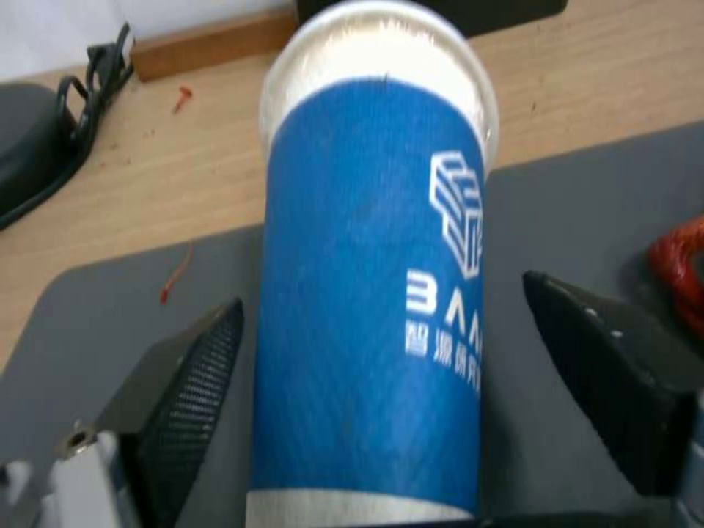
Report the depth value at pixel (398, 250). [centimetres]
9.6 cm
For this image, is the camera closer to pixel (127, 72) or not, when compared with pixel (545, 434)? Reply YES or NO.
NO
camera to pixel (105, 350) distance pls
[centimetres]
19.9 cm
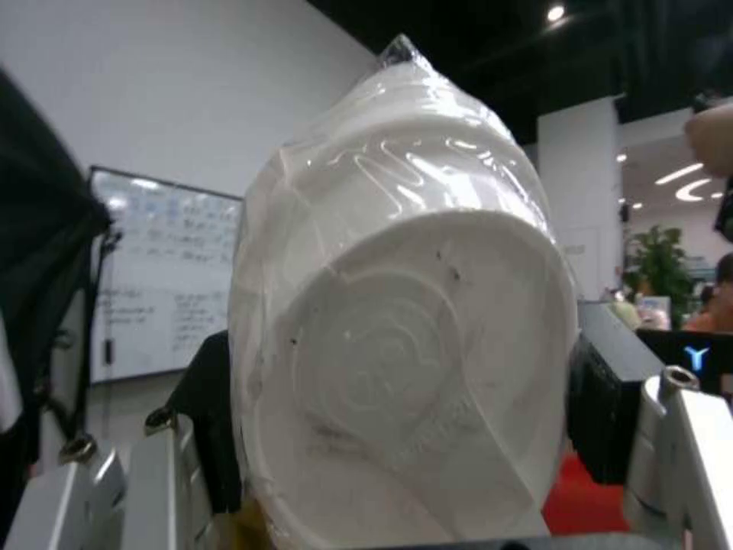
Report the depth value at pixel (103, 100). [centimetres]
215.4 cm
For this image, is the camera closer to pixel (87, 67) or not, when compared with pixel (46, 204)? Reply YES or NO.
NO
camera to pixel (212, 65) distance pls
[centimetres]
267.5 cm
